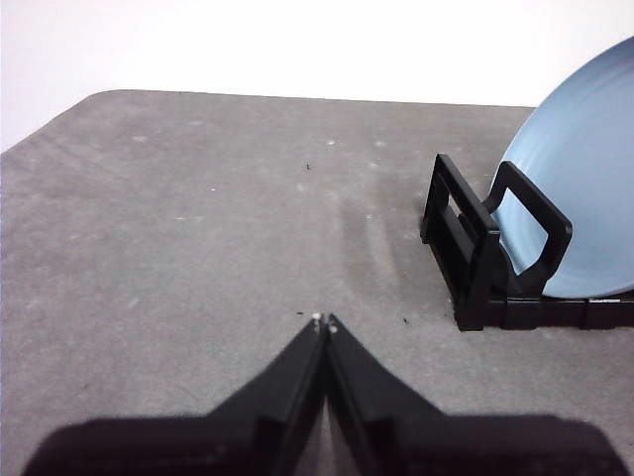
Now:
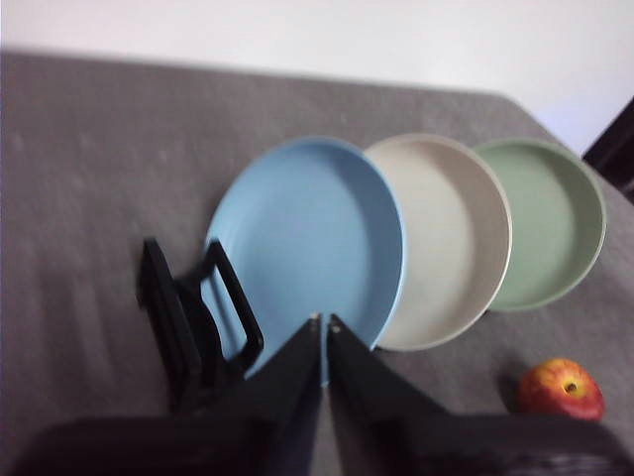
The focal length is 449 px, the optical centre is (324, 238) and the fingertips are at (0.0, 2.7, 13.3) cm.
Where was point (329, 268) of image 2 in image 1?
out of view
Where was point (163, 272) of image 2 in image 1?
[457, 176]
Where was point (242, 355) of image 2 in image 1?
[541, 259]
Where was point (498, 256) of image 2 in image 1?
out of view
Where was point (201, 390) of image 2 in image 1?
[490, 296]
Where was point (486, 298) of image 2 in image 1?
out of view
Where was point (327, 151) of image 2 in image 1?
out of view
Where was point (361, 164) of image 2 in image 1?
out of view
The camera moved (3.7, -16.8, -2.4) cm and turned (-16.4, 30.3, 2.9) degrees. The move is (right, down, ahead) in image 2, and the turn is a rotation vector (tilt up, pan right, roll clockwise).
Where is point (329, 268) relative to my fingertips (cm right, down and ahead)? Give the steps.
In image 1: out of view, so can't triangulate
Estimated depth ≈ 36.8 cm
Right of the camera = (x − centre x) × depth ÷ focal length = (329 − 324) × 36.8 ÷ 449 = 0.4 cm
Down from the camera = (y − centre y) × depth ÷ focal length = (268 − 238) × 36.8 ÷ 449 = 2.5 cm
From the fingertips = (right, down, depth) − fingertips = (0.4, 2.5, 36.8) − (0.0, 2.7, 13.3) = (0.4, -0.2, 23.5) cm
Would the fingertips close on that exact spot? no
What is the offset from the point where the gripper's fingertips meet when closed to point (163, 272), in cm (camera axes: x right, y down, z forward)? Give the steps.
In image 1: (457, 176)
Lens distortion: small
Without the rotation = (457, 176) rotated by (16.4, -30.3, -2.9) degrees = (206, 33)
Disparity in y = 33 − 272 = -239 px
Pixels from centre = 33 − 238 = -205 px
Depth = (focal length × move down − pixels from centre × move ahead) ÷ disparity = (449 × (-16.8) − (-205) × (-2.4)) ÷ (-239) = (-7543.2 − 492) ÷ (-239) = -8035.2 ÷ (-239) = 33.6 cm
Right of the camera = (x − centre x) × depth ÷ focal length = (163 − 324) × 33.6 ÷ 449 = -12.0 cm
Down from the camera = (y − centre y) × depth ÷ focal length = (272 − 238) × 33.6 ÷ 449 = 2.5 cm
From the fingertips = (right, down, depth) − fingertips = (-12.0, 2.5, 33.6) − (0.0, 2.7, 13.3) = (-12.0, -0.2, 20.3) cm
Would the fingertips close on that exact spot? no
